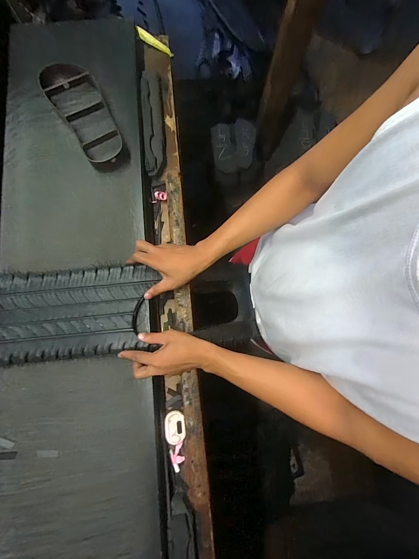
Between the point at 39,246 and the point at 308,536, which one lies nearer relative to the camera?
the point at 39,246

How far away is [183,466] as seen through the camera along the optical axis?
502 millimetres

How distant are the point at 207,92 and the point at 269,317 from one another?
168.8 cm

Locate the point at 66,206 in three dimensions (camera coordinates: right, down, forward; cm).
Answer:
(-31.5, -16.2, 54.2)

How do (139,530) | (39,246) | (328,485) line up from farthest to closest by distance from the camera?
(328,485)
(39,246)
(139,530)

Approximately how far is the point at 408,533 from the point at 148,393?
1481 millimetres

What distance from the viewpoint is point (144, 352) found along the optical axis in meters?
0.45

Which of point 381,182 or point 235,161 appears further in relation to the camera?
point 235,161

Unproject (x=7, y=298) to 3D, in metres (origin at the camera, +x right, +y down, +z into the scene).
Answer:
(-0.393, 0.038, 0.478)

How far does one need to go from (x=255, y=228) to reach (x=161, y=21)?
1.89 meters

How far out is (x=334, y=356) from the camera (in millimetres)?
275

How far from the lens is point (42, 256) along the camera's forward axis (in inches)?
20.31

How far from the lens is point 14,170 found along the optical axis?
54.1 centimetres

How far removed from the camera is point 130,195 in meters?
0.55

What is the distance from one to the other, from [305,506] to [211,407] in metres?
0.64

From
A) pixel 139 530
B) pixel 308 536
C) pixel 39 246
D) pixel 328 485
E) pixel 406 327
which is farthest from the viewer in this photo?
pixel 328 485

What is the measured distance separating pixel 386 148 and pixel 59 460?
26.09 inches

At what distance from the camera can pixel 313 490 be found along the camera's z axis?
4.137 feet

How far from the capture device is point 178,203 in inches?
22.46

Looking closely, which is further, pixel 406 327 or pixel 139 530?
pixel 139 530

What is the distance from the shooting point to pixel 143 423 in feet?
1.55

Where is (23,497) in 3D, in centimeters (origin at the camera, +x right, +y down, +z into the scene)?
(-33.1, 38.7, 43.6)

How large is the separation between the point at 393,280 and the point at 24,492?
658 millimetres
